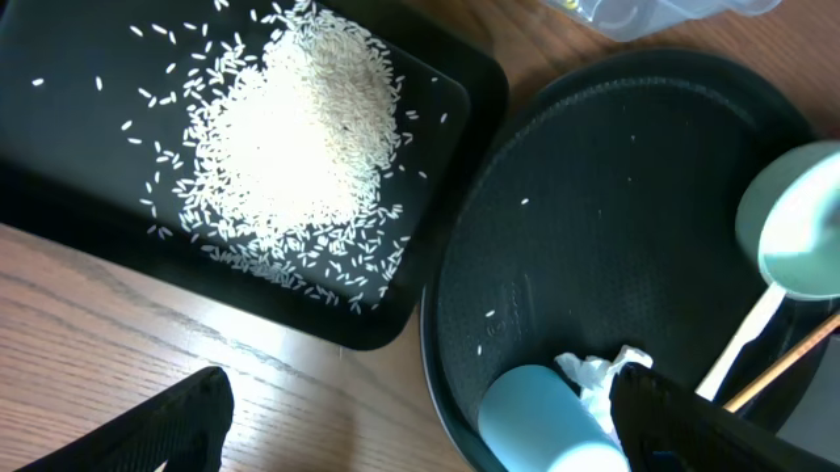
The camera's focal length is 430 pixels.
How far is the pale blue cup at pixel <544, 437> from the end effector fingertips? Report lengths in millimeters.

approximately 180 millimeters

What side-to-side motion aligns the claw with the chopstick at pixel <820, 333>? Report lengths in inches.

13.2 inches right

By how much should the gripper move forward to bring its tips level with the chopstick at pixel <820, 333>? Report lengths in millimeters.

approximately 213 millimeters

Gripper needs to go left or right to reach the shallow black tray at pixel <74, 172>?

left

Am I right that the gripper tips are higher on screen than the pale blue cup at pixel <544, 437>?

yes

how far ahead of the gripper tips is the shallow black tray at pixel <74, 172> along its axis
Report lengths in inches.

approximately 6.2 inches

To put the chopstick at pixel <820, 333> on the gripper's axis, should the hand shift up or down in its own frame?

down

